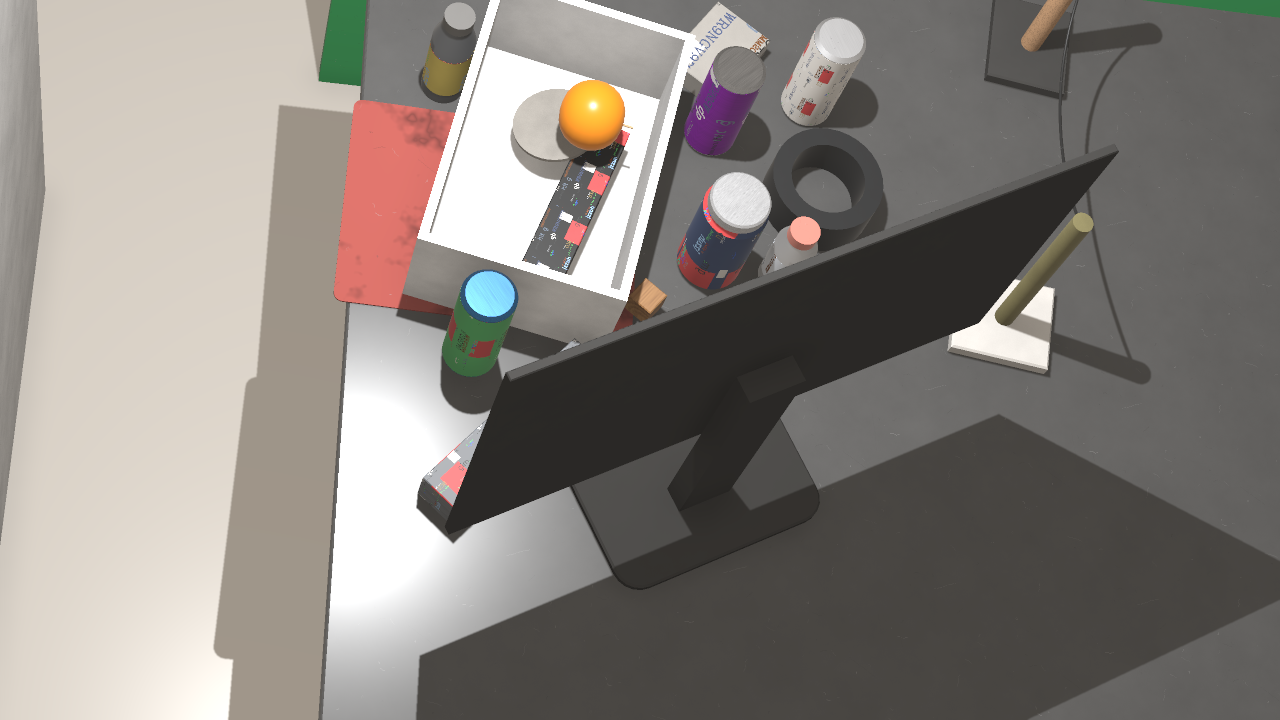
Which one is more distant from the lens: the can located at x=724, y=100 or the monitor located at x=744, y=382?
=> can
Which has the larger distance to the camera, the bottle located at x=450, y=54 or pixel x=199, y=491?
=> pixel x=199, y=491
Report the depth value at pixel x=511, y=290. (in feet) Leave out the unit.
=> 7.0
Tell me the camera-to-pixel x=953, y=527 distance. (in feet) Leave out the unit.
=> 7.4
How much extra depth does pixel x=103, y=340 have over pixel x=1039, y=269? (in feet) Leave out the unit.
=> 2.3
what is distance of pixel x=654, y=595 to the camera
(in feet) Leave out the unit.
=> 7.1
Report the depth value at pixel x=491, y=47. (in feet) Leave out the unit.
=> 7.8
